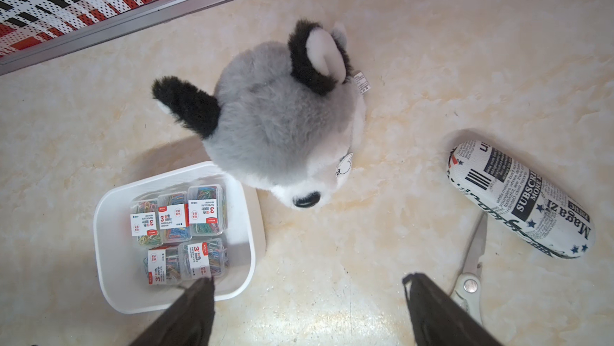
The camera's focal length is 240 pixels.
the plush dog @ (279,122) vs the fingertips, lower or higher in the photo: higher
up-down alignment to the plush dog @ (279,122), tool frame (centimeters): 5 up
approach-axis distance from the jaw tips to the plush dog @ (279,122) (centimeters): 7
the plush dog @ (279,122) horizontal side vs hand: left
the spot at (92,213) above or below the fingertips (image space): above
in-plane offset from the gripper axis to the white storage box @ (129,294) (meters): 0.27 to the left, 0.23 down
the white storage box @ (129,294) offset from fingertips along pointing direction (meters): 0.16
